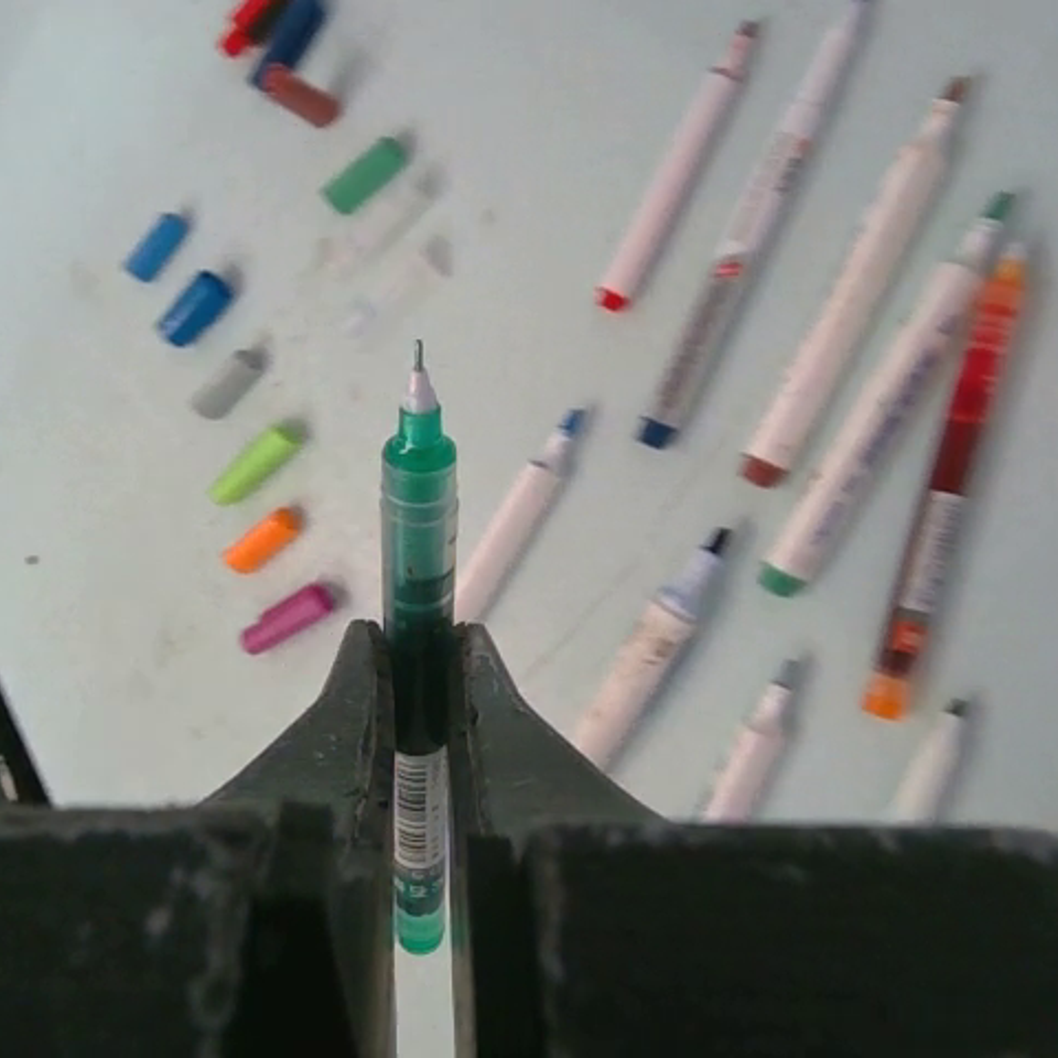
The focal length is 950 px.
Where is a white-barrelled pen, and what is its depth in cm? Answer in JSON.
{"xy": [527, 501], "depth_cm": 29.4}
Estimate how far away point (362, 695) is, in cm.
11.0
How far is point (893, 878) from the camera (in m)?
0.033
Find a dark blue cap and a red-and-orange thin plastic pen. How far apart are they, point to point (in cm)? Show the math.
Dark blue cap: at (203, 298), depth ~ 37.5 cm
Red-and-orange thin plastic pen: at (1001, 303), depth ~ 22.7 cm
Gap in the image plane ~ 23.0 cm
Depth gap = 37.5 - 22.7 = 14.8 cm
Distance = sqrt(gap in the image plane**2 + depth gap**2) = sqrt(23.0**2 + 14.8**2) = 27.4 cm
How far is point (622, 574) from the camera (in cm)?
28.4
